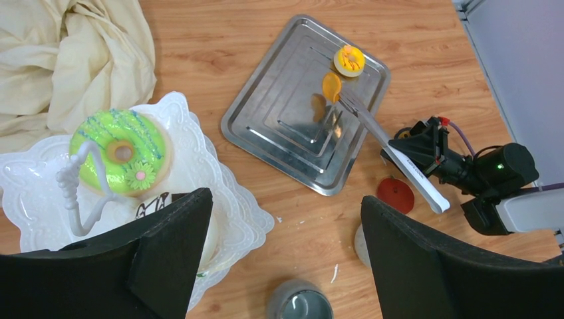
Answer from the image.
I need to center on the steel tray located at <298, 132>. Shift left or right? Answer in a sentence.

The lateral correction needed for the steel tray located at <298, 132> is to the right.

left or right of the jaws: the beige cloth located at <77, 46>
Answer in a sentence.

In the photo, the beige cloth located at <77, 46> is found to the left of the gripper.

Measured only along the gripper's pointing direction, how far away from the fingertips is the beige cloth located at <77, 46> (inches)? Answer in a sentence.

Moving straight along its axis, the tool tip reaches the level of the beige cloth located at <77, 46> after 11.6 in.

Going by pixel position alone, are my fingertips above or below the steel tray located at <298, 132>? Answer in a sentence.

In the image, the fingertips are below the steel tray located at <298, 132>.

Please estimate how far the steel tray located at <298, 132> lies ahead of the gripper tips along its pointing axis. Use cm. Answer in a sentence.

Only counting the approach direction, the steel tray located at <298, 132> is forward of the fingertip plane by 32.6 cm.

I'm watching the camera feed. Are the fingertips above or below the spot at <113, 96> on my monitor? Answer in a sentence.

In the picture, the fingertips are below the spot at <113, 96>.

